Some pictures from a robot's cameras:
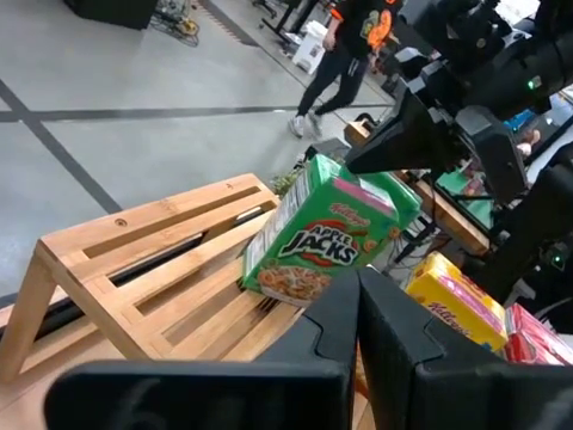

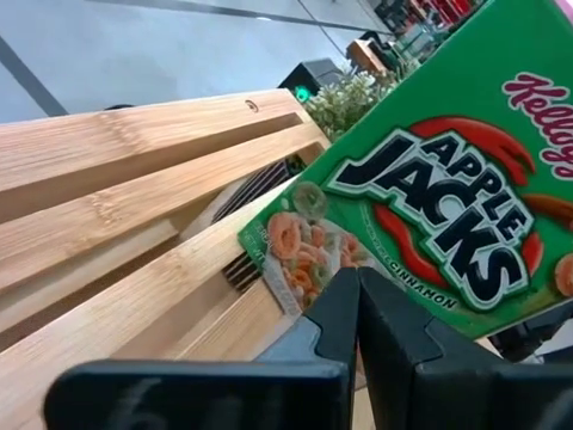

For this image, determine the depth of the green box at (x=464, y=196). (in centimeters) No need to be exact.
10
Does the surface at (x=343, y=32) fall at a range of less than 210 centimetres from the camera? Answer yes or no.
no
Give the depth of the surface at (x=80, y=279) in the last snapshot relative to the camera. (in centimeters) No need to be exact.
11
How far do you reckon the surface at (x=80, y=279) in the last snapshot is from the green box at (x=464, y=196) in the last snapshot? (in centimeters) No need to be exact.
11
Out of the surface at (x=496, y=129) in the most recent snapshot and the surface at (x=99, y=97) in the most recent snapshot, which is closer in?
surface at (x=496, y=129) in the most recent snapshot
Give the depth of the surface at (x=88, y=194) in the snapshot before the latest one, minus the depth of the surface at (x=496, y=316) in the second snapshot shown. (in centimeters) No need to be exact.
162
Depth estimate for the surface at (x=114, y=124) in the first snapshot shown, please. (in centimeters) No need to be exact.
217
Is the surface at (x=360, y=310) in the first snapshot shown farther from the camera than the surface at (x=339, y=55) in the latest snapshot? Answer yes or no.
no
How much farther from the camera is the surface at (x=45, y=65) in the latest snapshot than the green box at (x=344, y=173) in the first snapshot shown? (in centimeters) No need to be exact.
122
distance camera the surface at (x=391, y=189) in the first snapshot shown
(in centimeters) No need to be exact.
33
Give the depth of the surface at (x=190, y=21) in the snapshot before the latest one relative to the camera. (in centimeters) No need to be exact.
362
